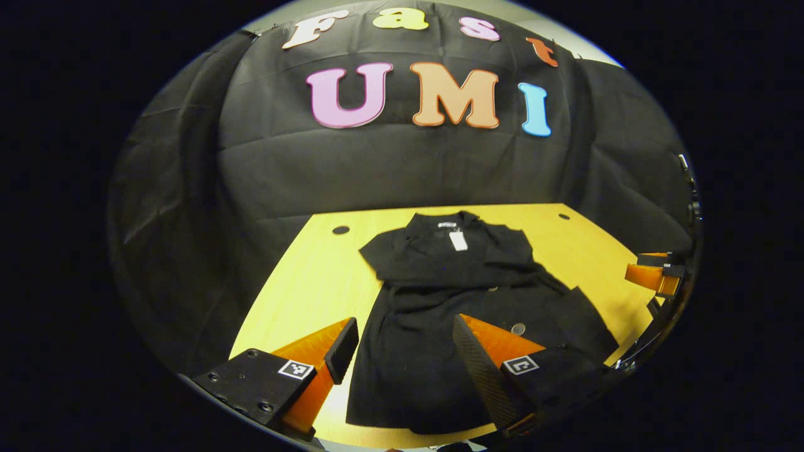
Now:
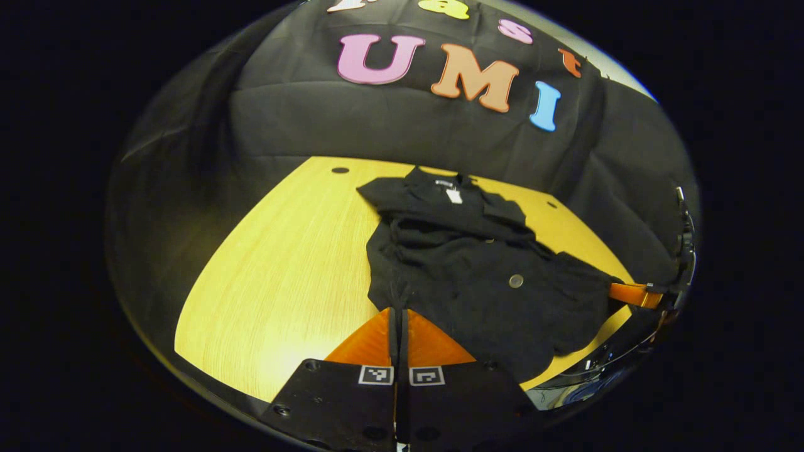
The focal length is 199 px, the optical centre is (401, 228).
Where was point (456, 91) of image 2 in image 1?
[440, 118]
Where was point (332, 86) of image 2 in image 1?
[314, 135]
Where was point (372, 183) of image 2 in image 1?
[373, 242]
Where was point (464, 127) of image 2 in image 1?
[457, 155]
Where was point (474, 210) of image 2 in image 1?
[477, 257]
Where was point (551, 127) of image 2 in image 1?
[547, 131]
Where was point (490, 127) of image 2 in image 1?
[484, 148]
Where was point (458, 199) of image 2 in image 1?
[462, 243]
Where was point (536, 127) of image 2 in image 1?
[531, 135]
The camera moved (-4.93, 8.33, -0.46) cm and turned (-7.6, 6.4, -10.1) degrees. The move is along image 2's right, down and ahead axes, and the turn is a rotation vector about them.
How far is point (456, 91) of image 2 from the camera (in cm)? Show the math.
Match in image 1: (440, 118)
Lens distortion: too large to triangulate
Depth by eye: about 52.8 cm
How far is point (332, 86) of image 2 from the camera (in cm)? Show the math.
Match in image 1: (314, 135)
Lens distortion: too large to triangulate
Depth by eye: about 49.1 cm
